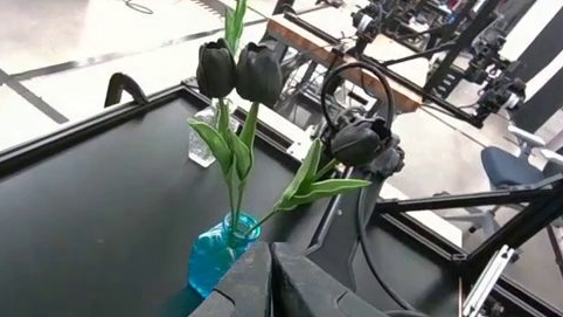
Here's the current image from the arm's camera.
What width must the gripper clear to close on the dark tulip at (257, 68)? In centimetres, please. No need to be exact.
4 cm.

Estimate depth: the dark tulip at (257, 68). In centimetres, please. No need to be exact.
29 cm.

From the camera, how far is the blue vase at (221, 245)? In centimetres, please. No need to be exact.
45 cm.

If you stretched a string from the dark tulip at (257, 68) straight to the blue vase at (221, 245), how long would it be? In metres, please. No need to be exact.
0.23 m.

